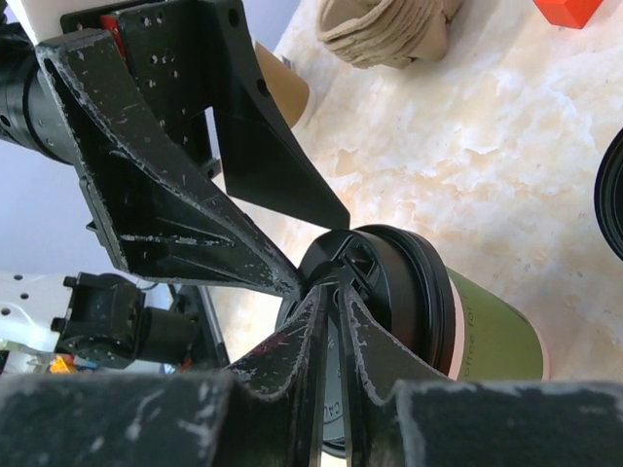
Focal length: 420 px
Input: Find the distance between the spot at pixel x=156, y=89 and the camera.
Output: 18.0 centimeters
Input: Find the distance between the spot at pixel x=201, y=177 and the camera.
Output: 16.5 centimeters
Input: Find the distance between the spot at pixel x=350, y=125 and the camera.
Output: 41.1 centimeters
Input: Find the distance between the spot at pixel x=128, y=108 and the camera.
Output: 14.9 centimeters
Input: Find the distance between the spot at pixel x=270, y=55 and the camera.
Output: 44.8 centimeters
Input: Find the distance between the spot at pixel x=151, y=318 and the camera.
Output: 49.2 centimeters
